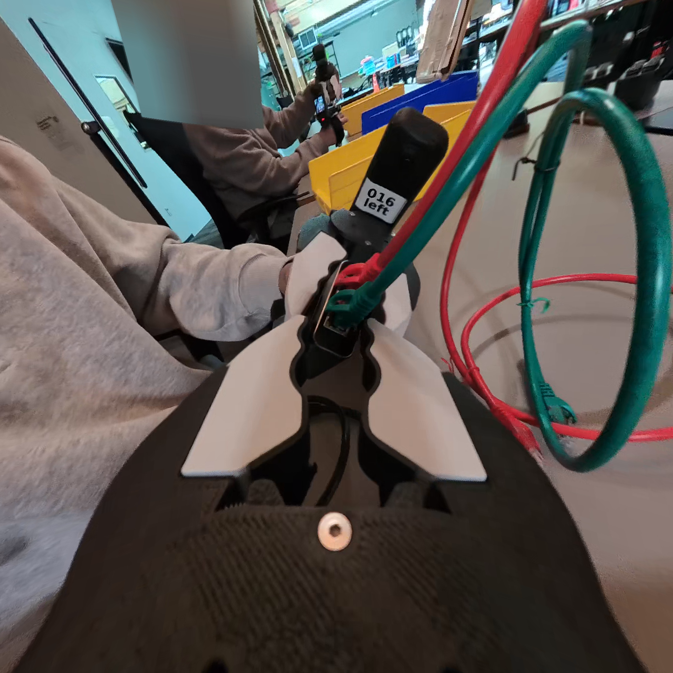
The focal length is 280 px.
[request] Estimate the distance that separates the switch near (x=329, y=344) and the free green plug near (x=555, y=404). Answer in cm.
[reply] 16.3
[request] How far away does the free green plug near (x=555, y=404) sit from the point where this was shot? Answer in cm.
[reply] 18.6
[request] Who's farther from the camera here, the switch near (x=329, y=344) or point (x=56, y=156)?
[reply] point (x=56, y=156)
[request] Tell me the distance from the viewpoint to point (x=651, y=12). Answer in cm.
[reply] 139.2
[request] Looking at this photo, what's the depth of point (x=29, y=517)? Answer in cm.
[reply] 18.5
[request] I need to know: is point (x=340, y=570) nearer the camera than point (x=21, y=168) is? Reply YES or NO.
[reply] YES
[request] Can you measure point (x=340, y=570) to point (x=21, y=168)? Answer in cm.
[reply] 41.0
